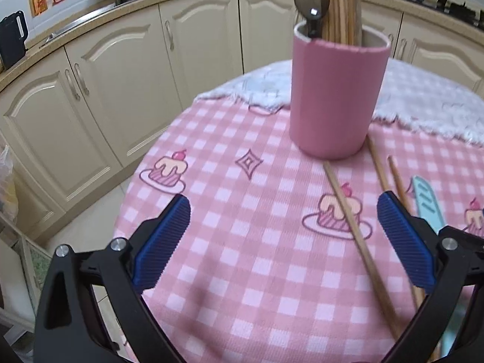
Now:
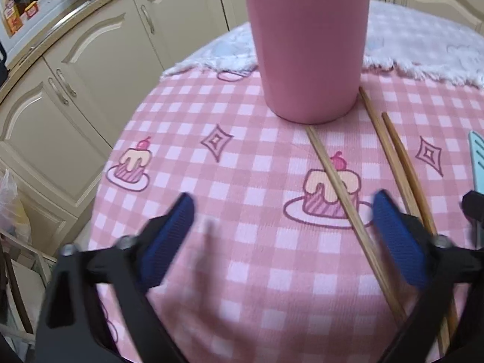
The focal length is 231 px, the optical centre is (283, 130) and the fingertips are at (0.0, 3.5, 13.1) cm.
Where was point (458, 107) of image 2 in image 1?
[444, 156]
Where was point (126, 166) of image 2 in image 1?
[161, 171]
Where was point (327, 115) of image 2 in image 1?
[340, 153]
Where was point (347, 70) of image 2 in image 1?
[362, 121]
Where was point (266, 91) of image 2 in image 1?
[294, 129]
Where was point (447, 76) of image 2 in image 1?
[439, 131]
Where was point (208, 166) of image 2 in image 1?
[241, 181]
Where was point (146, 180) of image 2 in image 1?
[182, 186]
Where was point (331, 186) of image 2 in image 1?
[340, 207]
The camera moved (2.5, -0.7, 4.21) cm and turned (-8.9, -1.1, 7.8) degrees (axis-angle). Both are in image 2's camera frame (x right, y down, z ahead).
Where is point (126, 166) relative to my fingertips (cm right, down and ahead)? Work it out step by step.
In image 1: (161, 171)
Lens distortion: too large to triangulate
Estimated depth: about 16.0 cm
Right of the camera: about -13.2 cm
Down from the camera: about 3.0 cm
From the fingertips = (right, down, depth) - fingertips = (-13.2, 3.0, 16.0) - (0.0, 3.5, 13.1) = (-13.2, -0.5, 2.9) cm
Between the fingers? no
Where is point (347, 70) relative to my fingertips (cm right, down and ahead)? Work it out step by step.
In image 1: (362, 121)
Lens distortion: small
Corrected for the turn = (362, 121) rotated by (8.9, 1.1, -7.8) degrees = (364, 73)
Disparity in x = 364 - 347 = 17 px
Pixels from centre = 364 - 283 = 81 px
Depth = (focal length * move right - pixels from centre * move ahead) / disparity = (231 * 2.5 - 81 * 4.21) / 17 = (577.5 - 341.01) / 17 = 236.49 / 17 = 13.9 cm
Right of the camera: about 4.1 cm
Down from the camera: about -3.8 cm
From the fingertips = (right, down, depth) - fingertips = (4.1, -3.8, 13.9) - (0.0, 3.5, 13.1) = (4.1, -7.3, 0.8) cm
Between the fingers? no
